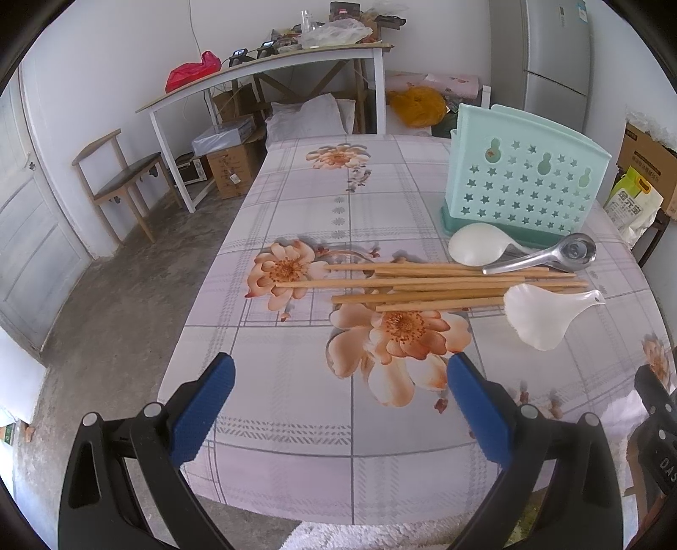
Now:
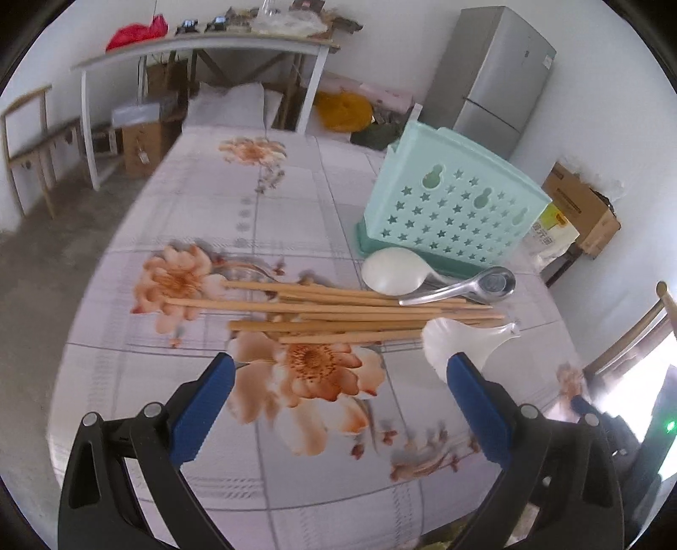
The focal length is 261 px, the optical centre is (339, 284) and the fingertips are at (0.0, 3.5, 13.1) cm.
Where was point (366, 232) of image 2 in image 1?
[449, 212]
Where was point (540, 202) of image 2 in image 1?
[600, 160]
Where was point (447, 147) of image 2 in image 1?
[499, 121]
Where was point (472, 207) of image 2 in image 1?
[537, 174]
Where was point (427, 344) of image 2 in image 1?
[508, 309]
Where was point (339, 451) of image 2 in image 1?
[424, 404]
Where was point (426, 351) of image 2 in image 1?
[508, 315]
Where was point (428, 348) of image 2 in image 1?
[510, 313]
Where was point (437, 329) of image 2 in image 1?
[519, 294]
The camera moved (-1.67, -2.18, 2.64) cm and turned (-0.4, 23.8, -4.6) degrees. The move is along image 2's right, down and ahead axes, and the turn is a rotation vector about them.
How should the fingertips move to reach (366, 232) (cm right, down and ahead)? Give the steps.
Same point in image 1: (449, 212)
Lens distortion: too large to triangulate
Depth ≈ 25.5 cm
Right of the camera ≈ 2.8 cm
Down from the camera ≈ -5.2 cm
Offset = (right, down, depth) - fingertips = (2.8, -5.2, 25.5) - (0.0, 3.5, 13.1) = (2.8, -8.7, 12.4) cm
Would closing now pinch that exact spot? no
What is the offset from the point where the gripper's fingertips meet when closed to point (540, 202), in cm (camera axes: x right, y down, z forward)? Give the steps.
Same point in image 1: (600, 160)
Lens distortion: too large to triangulate
Depth ≈ 20.6 cm
Right of the camera ≈ 21.5 cm
Down from the camera ≈ -8.7 cm
Offset = (right, down, depth) - fingertips = (21.5, -8.7, 20.6) - (0.0, 3.5, 13.1) = (21.5, -12.2, 7.5) cm
Would closing now pinch that exact spot? no
